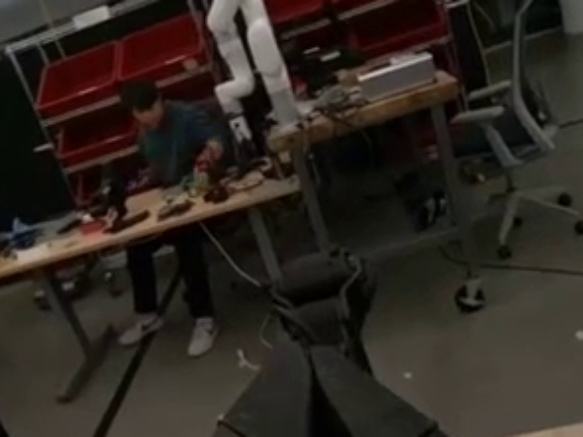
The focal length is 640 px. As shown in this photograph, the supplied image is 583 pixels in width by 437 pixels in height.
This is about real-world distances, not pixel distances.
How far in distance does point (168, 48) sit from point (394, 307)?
190.6 cm

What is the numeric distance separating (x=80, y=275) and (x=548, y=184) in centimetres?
314.1

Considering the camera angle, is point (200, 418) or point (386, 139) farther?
point (386, 139)

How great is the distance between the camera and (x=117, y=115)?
3532 millimetres

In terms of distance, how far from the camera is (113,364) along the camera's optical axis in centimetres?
332.3

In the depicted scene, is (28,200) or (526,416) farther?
(28,200)

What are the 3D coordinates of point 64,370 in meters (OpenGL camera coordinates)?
(-1.259, -0.841, -3.416)

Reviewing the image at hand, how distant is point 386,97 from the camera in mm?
2514

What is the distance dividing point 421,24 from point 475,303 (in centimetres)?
184.0

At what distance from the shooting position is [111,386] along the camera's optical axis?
3.099 metres

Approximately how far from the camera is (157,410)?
9.136 feet

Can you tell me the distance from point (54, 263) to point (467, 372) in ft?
5.871

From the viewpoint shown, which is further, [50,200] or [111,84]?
[50,200]

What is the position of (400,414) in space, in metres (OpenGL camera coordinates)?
(0.013, -0.024, -0.078)

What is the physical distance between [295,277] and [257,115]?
2126mm

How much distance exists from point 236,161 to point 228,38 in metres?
0.680

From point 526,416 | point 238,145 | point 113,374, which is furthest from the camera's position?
point 113,374

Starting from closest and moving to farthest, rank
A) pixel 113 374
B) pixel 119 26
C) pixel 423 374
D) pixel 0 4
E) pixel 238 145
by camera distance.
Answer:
pixel 423 374 < pixel 238 145 < pixel 113 374 < pixel 119 26 < pixel 0 4

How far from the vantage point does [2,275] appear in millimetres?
2820

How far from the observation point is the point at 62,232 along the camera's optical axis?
3113 millimetres

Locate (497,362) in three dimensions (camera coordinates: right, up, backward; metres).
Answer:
(0.751, -0.533, -2.348)

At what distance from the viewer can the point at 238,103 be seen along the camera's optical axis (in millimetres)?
2578

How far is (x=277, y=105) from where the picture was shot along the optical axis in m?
2.546
